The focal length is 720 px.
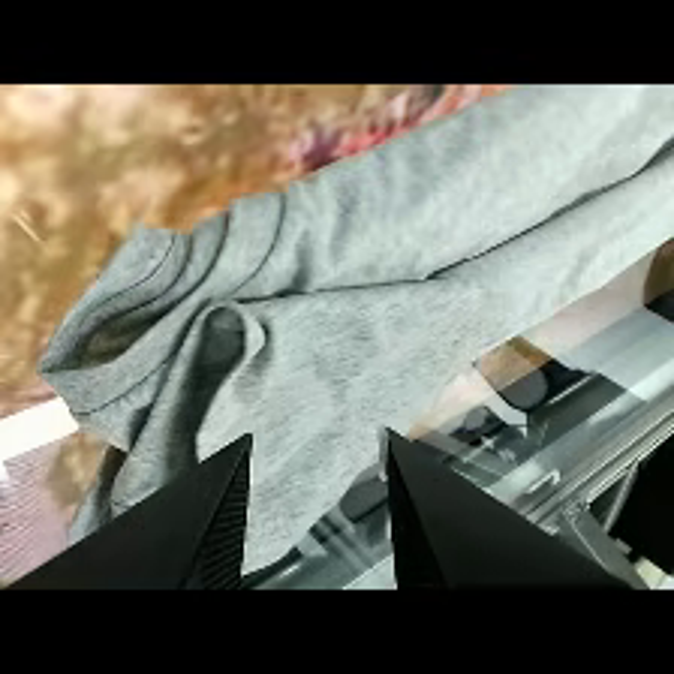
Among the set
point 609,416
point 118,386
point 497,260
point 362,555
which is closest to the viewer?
point 118,386

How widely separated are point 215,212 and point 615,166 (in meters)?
0.227

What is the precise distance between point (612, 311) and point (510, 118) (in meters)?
0.271

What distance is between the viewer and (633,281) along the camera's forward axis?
1.666 feet

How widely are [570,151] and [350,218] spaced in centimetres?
12.5

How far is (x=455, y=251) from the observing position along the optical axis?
0.975ft

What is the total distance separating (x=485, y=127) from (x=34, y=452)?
8.07 inches

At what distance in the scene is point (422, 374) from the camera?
325mm

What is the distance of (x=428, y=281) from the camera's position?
29.5 cm

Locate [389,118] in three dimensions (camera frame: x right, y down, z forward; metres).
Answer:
(0.027, -0.082, 0.256)

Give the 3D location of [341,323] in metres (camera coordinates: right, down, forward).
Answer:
(0.010, -0.009, 0.267)

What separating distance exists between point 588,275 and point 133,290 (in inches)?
10.43

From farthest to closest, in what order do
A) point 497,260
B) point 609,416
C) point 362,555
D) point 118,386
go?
point 609,416 > point 362,555 > point 497,260 > point 118,386

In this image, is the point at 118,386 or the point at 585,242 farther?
the point at 585,242

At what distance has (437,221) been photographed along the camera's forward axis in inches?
10.88

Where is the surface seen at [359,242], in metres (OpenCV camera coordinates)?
(0.016, -0.038, 0.257)

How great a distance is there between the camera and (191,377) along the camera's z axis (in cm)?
24.7

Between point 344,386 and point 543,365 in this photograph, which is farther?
point 543,365

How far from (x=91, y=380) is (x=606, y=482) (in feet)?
1.900

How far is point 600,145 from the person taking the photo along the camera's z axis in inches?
13.14

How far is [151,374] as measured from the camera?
24.0 centimetres

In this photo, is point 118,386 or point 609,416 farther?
point 609,416

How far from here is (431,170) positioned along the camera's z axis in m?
0.269
